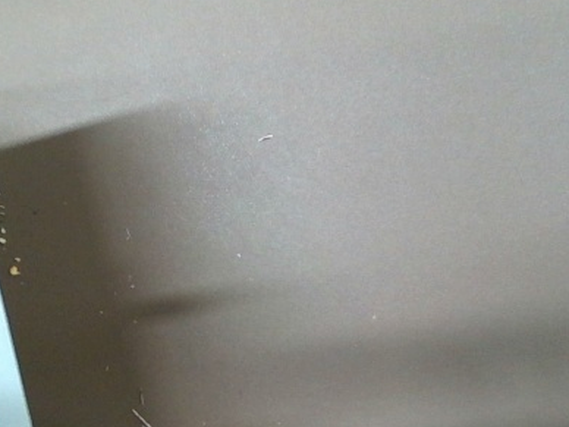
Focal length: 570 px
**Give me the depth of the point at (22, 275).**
275 millimeters

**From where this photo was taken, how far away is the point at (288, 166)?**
265 millimeters

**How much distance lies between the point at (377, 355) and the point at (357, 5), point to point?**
157 millimeters

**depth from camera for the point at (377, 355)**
259 millimeters

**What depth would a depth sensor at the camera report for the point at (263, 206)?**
266 millimeters

